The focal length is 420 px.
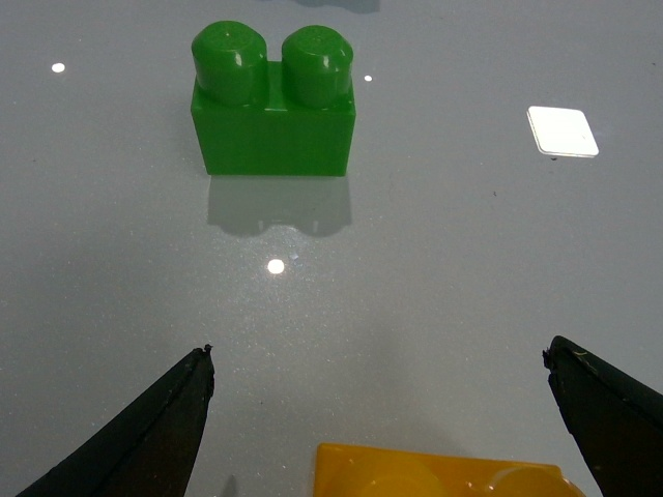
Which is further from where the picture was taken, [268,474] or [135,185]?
[135,185]

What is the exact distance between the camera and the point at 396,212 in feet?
0.620

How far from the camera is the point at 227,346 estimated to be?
0.153m

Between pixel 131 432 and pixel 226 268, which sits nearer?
pixel 131 432

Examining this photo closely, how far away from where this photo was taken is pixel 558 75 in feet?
0.837

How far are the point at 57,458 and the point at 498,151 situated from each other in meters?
0.228

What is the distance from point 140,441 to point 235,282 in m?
0.099

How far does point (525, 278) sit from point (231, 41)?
0.493 ft

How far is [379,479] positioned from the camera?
8.3 cm

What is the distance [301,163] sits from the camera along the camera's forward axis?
18.2cm

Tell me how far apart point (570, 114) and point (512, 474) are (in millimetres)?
222

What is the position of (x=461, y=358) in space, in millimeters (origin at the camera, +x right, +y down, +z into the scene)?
(50, 40, 158)

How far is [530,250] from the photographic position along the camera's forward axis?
0.612 ft

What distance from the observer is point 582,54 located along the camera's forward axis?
10.61 inches

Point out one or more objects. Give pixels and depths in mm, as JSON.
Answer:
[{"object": "yellow block", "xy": [445, 473], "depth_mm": 92}]

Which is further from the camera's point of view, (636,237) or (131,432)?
(636,237)

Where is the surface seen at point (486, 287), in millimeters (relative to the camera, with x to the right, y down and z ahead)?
(66, 14, 175)

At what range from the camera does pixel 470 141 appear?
21.7 centimetres
